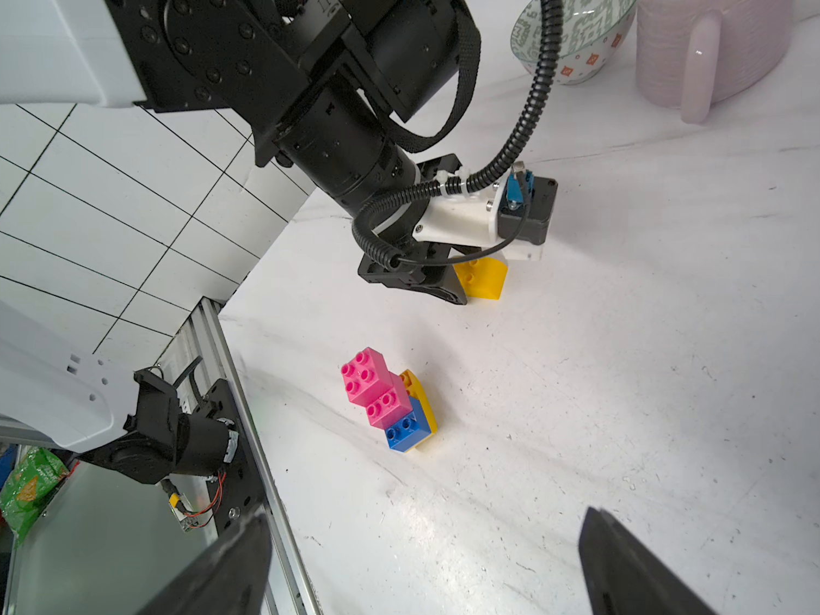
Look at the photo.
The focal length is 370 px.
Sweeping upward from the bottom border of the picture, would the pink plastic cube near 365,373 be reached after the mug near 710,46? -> no
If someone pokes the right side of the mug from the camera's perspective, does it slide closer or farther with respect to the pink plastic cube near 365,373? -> closer
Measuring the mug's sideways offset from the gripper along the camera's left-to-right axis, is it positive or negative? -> positive
